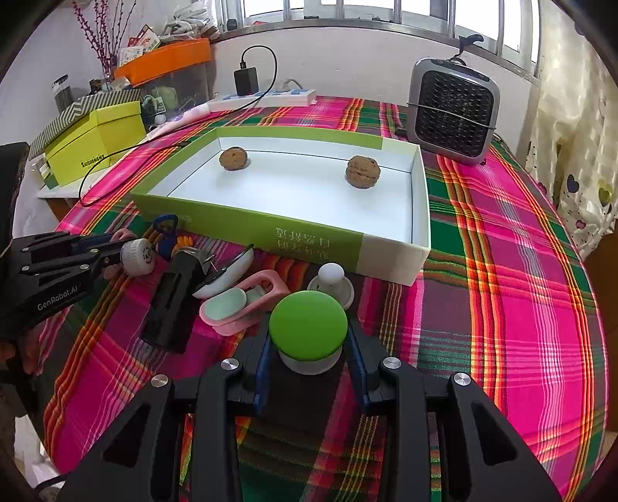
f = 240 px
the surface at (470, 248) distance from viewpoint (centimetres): 15.8
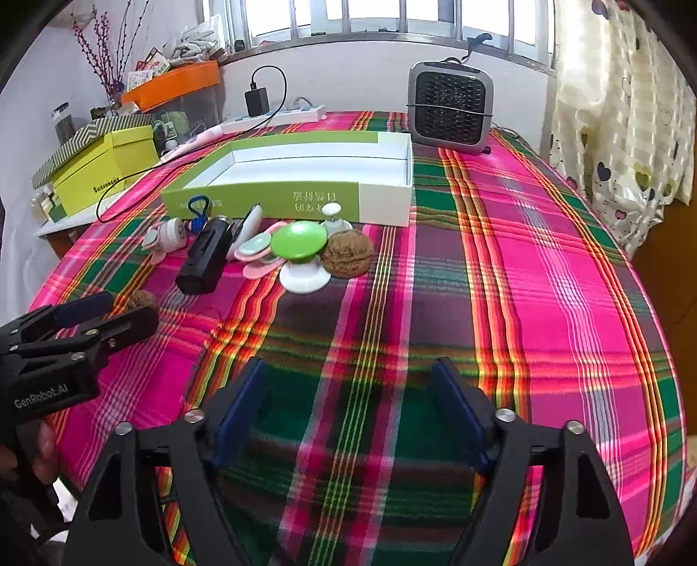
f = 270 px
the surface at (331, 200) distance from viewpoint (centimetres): 19.1
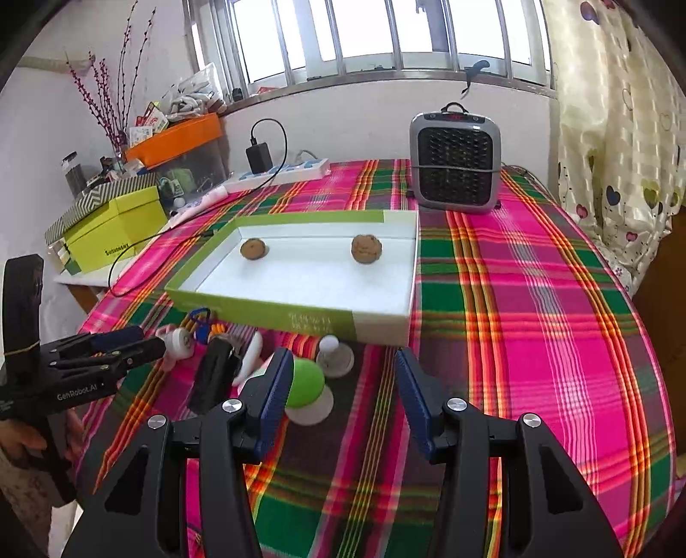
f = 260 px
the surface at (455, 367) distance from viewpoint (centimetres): 16.5
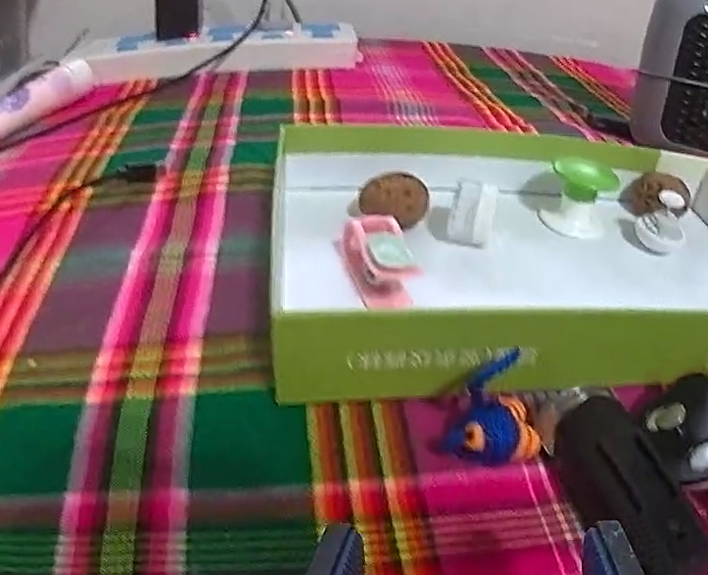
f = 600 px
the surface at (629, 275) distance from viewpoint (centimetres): 25.5
